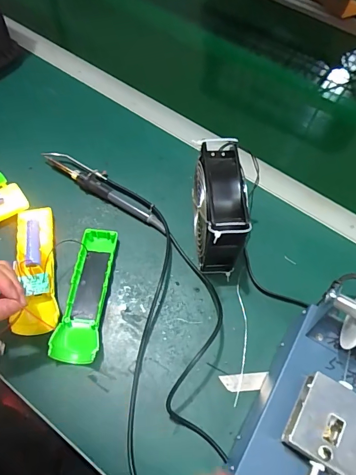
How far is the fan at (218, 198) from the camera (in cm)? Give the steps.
Edges: (222, 138), (227, 276)
Physical size across the line of sight: about 16.9 cm
Size in pixels = sqrt((227 - 222)^2 + (276 - 138)^2) = 138 px
Focal length: about 380 px
Distance = focal length * physical size / size in pixels = 380 * 16.9 / 138 = 46.5 cm
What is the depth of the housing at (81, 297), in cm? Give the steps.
Edges: (94, 229), (71, 364)
Physical size across the line of sight: about 16.5 cm
Size in pixels = sqrt((94 - 71)^2 + (364 - 229)^2) = 137 px
Distance = focal length * physical size / size in pixels = 380 * 16.5 / 137 = 45.8 cm
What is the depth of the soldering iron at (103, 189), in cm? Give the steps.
Edges: (43, 156), (161, 222)
Physical size across the line of sight: about 19.1 cm
Size in pixels = sqrt((161 - 43)^2 + (222 - 156)^2) = 135 px
Distance = focal length * physical size / size in pixels = 380 * 19.1 / 135 = 53.8 cm
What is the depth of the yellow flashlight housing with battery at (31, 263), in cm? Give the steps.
Edges: (34, 208), (33, 335)
Physical size across the line of sight: about 15.3 cm
Size in pixels = sqrt((34 - 33)^2 + (335 - 208)^2) = 127 px
Distance = focal length * physical size / size in pixels = 380 * 15.3 / 127 = 45.8 cm
